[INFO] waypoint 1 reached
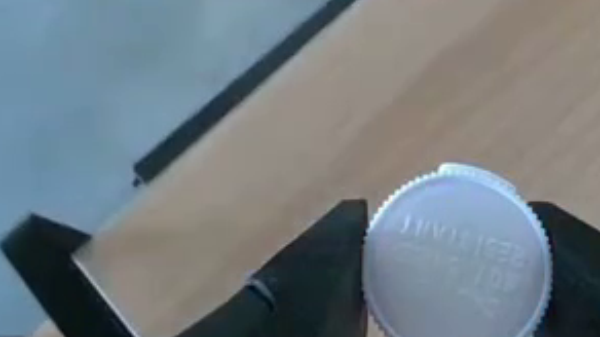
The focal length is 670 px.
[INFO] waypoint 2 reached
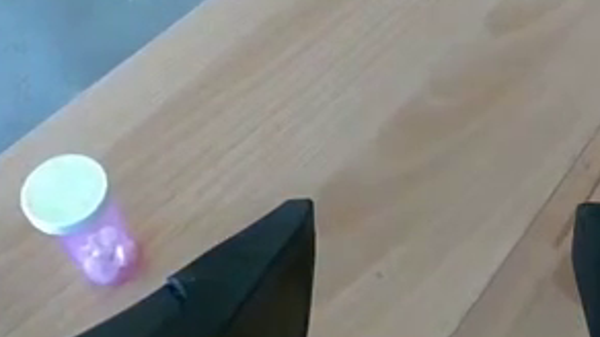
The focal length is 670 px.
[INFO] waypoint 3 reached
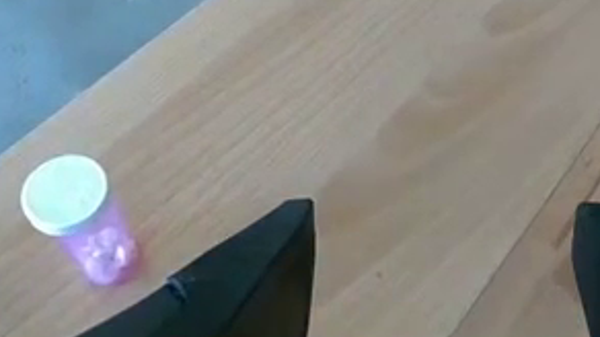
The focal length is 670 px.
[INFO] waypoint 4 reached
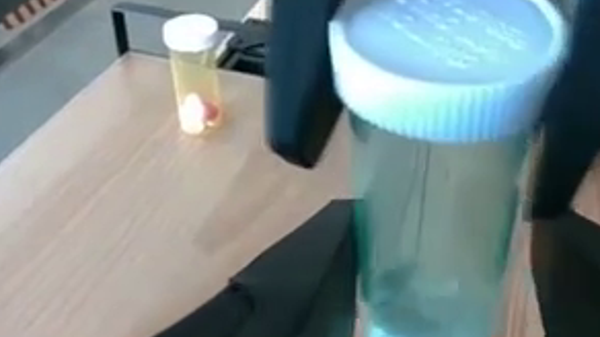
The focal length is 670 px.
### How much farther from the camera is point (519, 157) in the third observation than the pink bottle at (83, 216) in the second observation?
7.2 cm

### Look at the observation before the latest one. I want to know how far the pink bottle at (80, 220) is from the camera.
22.4 cm

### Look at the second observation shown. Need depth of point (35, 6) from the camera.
162.5 cm

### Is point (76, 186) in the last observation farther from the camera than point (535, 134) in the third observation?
yes

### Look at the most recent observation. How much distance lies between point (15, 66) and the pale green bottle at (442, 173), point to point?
238.2 cm

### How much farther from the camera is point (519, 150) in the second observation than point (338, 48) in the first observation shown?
8.9 cm

